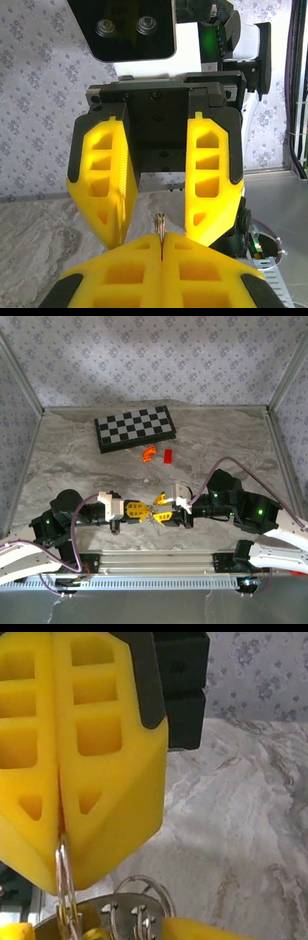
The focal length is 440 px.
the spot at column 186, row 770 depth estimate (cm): 64
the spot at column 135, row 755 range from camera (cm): 9
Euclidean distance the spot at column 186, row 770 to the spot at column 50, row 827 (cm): 56
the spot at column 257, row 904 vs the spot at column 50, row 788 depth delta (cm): 41
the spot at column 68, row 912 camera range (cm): 9
